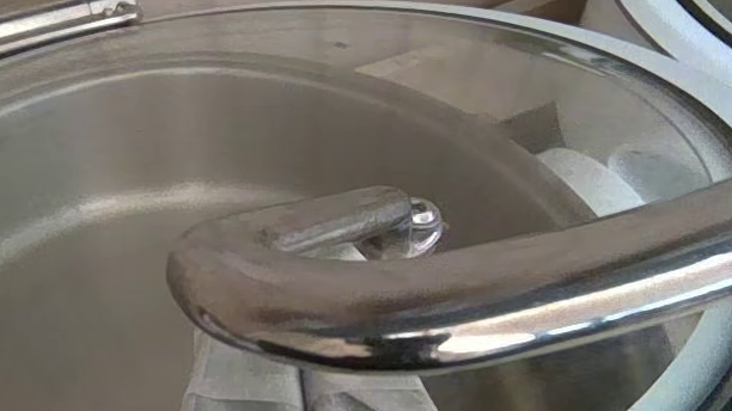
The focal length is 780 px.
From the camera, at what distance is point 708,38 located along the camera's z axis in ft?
1.33

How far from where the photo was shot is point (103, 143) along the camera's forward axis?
1.137 ft

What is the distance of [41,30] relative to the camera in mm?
371

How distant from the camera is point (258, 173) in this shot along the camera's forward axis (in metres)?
0.36

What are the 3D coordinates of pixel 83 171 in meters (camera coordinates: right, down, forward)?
(-0.130, -0.016, 0.345)

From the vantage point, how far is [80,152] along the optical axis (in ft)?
1.12

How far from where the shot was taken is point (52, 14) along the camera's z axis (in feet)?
1.23

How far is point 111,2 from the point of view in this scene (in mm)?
390

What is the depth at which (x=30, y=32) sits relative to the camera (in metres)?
0.37

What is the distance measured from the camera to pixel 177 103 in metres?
0.35
